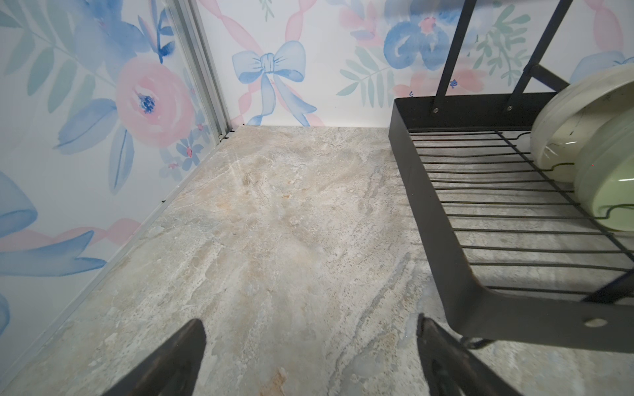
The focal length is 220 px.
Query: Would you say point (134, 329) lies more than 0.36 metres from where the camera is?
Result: no
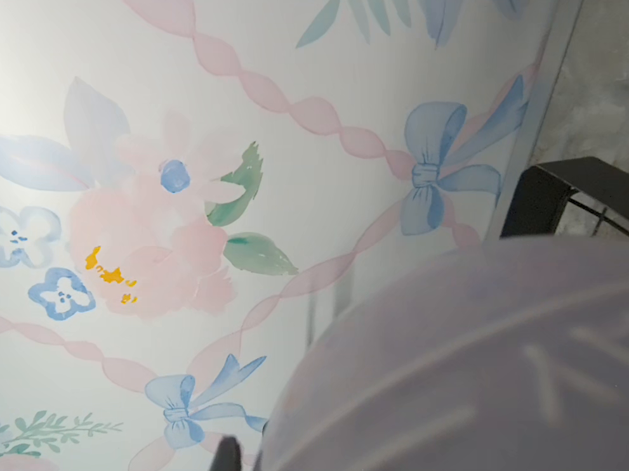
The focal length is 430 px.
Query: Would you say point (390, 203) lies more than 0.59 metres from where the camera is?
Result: no
